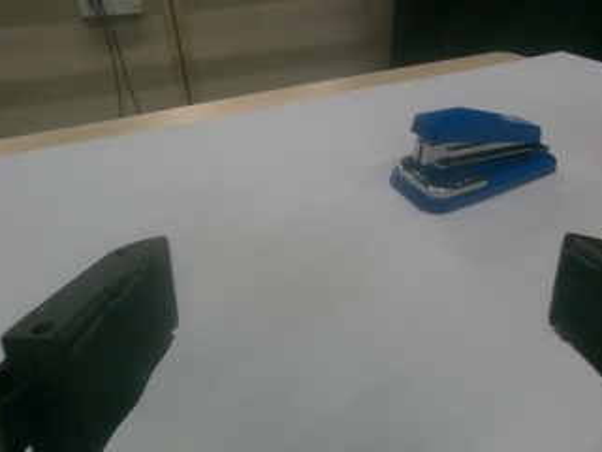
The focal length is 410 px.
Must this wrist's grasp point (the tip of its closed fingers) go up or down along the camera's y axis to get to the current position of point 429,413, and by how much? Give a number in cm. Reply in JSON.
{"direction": "down", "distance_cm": 7.1}

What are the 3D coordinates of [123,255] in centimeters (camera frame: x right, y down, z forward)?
(-3.5, 0.6, 8.3)

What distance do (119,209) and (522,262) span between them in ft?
0.872

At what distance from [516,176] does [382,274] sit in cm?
14.7

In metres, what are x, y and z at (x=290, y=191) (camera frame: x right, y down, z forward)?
(-0.007, -0.026, 0.304)

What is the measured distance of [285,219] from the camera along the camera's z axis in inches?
10.89

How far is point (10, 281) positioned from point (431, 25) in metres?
1.437

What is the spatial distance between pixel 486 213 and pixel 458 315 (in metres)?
0.098

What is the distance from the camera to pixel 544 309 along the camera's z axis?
0.209 metres

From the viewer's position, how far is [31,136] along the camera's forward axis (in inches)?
17.15

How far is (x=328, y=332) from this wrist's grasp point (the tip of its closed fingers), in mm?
101

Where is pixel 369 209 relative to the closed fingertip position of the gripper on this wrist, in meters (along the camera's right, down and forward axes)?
(0.033, -0.019, 0.170)

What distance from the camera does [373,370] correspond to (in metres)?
0.186

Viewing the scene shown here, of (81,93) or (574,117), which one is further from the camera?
(81,93)

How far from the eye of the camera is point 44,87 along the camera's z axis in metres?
1.246

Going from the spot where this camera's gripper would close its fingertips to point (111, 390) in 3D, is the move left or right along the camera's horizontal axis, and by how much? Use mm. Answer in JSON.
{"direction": "left", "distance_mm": 47}

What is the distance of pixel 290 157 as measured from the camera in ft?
1.133

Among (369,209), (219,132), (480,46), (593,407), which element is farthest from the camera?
(480,46)

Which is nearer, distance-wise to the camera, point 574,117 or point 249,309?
point 249,309

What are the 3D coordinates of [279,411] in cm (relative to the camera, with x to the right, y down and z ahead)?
(-0.9, 7.8, 17.2)

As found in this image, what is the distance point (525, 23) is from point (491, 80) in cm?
67.1

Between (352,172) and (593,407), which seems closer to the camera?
(593,407)

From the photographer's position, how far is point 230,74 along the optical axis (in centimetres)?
153.0

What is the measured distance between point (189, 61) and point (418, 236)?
4.554 ft

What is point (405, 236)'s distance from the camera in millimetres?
260

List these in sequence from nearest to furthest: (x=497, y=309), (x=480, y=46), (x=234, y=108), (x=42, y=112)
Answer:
(x=497, y=309) → (x=234, y=108) → (x=480, y=46) → (x=42, y=112)

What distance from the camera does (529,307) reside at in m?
0.210
